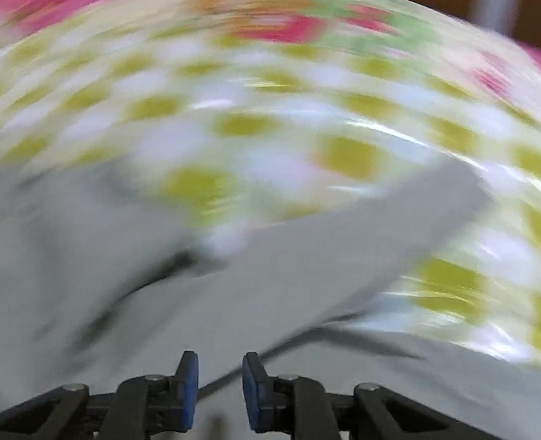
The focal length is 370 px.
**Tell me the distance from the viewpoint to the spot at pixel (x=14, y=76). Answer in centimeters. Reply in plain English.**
Seen from the camera, the spot at pixel (x=14, y=76) lies at a depth of 48.0 cm.

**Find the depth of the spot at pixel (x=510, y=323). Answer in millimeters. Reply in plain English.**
The estimated depth of the spot at pixel (x=510, y=323) from the camera is 246 mm.

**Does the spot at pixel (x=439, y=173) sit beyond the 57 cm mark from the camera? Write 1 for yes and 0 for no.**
0

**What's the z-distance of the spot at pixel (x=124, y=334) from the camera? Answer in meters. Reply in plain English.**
Relative to the camera, the spot at pixel (x=124, y=334) sits at a depth of 0.214 m.

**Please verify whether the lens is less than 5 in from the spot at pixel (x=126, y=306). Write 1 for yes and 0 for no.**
0

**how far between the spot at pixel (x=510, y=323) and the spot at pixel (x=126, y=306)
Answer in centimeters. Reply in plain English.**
Taking depth into account, the spot at pixel (x=510, y=323) and the spot at pixel (x=126, y=306) are 29.2 cm apart.

